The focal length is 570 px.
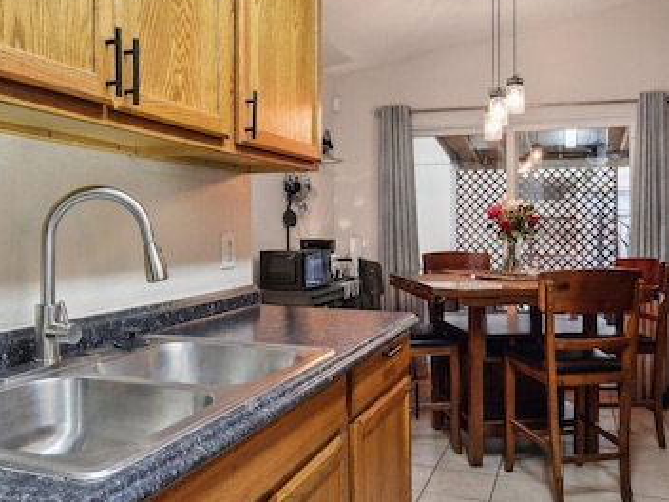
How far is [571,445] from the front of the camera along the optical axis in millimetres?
3001

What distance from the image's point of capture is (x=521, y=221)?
10.5 feet

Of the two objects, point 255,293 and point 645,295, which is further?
point 645,295

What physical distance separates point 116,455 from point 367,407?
2.75 feet

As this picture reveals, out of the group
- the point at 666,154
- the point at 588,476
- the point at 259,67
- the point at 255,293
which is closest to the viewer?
the point at 259,67

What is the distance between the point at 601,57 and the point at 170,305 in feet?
13.3

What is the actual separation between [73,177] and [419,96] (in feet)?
12.6

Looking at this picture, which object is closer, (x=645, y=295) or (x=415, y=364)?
(x=645, y=295)

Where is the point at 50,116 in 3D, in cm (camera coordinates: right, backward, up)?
(-55, -112, 26)

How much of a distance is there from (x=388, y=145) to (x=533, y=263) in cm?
153

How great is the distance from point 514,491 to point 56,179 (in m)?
2.20

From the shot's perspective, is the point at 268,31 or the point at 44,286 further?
the point at 268,31

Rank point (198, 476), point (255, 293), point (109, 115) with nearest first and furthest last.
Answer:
point (198, 476)
point (109, 115)
point (255, 293)

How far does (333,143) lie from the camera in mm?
5012

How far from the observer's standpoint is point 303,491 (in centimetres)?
114

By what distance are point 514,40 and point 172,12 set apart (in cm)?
394

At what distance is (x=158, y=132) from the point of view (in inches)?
50.3

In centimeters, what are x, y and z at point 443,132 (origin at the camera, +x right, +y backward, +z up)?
(95, -484, 103)

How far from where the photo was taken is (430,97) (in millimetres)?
4805

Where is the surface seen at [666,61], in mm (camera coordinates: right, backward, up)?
(2543, -4219, 1451)

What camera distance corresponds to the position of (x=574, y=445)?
273cm

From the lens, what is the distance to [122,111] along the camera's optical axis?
1.15 meters

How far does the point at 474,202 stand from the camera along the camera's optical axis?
16.2ft
